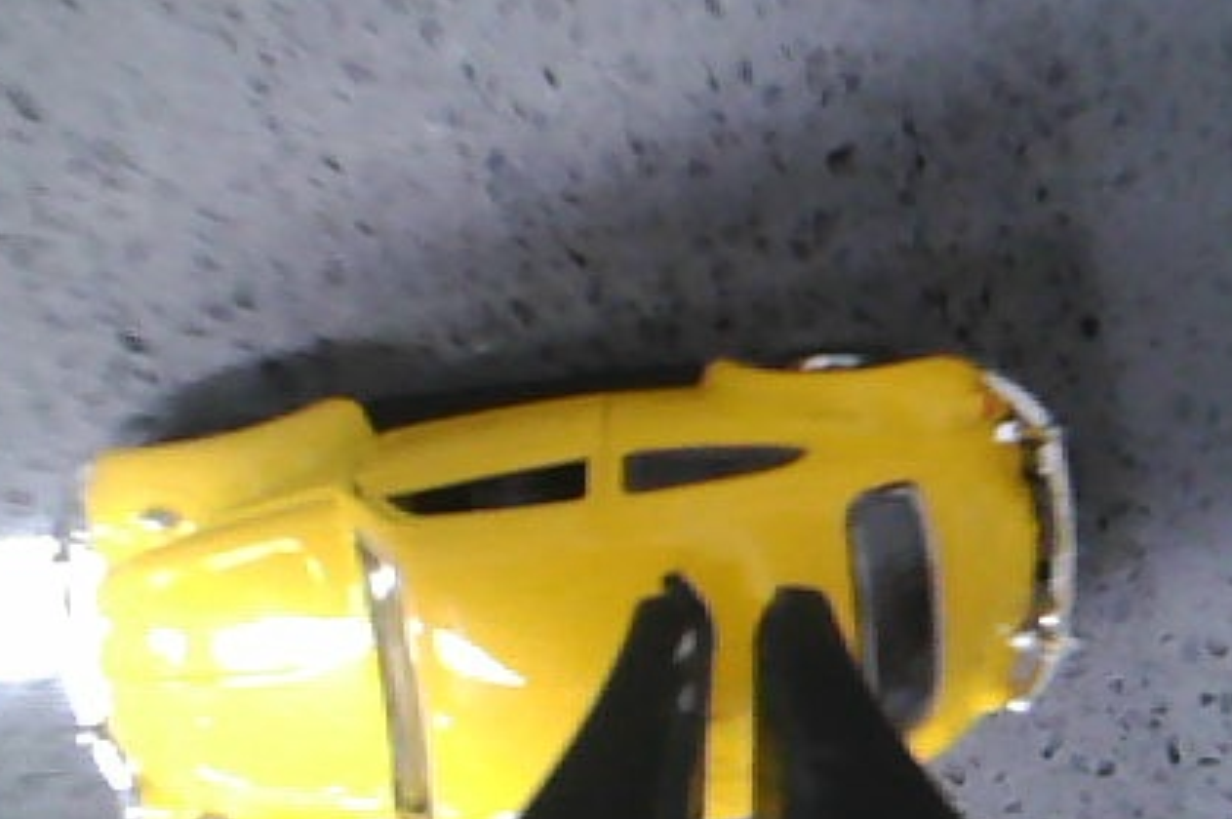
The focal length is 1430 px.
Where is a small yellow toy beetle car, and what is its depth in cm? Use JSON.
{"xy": [343, 627], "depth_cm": 14.0}
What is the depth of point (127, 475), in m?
0.149
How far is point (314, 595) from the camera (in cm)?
14.1
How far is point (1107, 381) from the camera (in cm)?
17.5
